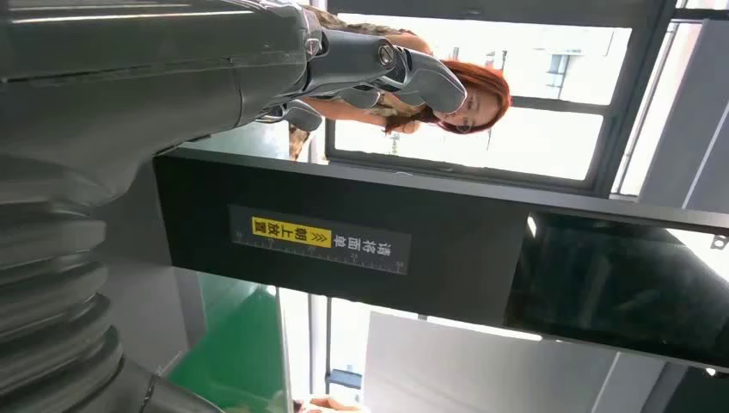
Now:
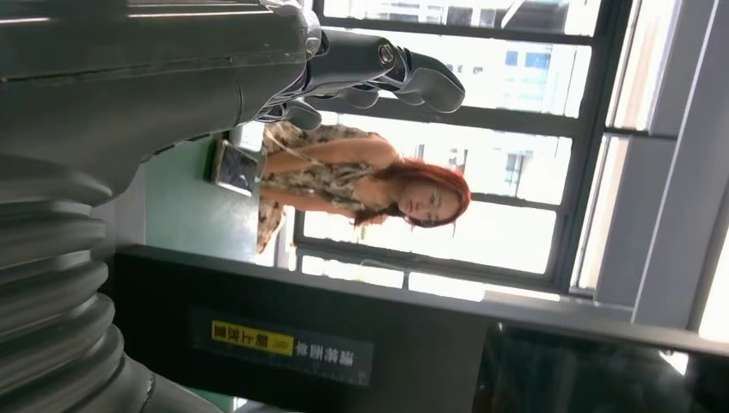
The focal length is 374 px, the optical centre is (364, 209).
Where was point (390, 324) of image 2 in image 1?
[427, 215]
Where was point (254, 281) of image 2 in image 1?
[291, 177]
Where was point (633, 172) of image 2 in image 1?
[701, 64]
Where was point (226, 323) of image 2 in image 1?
[266, 219]
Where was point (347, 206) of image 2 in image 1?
[379, 111]
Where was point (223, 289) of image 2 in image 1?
[260, 186]
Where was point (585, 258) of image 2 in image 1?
[630, 163]
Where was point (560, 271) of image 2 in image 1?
[601, 177]
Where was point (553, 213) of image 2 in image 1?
[599, 117]
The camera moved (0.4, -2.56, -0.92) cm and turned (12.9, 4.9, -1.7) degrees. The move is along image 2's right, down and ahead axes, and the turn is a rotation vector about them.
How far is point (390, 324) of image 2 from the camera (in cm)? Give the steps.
Match in image 1: (427, 215)
Lens distortion: small
Corrected for the turn = (427, 215) rotated by (-12.9, -4.9, 1.7) degrees = (394, 302)
Parallax in y = 302 - 324 = -22 px
Pixels from centre = 302 - 209 = 93 px
Depth = (focal length × move down - pixels from centre × move ahead) / parallax = (374 × (-2.56) - 93 × (-0.92)) / (-22) = (-957.44 - (-85.56)) / (-22) = -871.88 / (-22) = 39.6 cm
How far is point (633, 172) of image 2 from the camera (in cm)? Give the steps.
Match in image 1: (701, 64)
Lens distortion: small
Corrected for the turn = (701, 64) rotated by (-12.9, -4.9, 1.7) degrees = (634, 169)
Parallax in y = 169 - 172 = -3 px, too small to triangulate
Depth by eye ≈ 277.4 cm
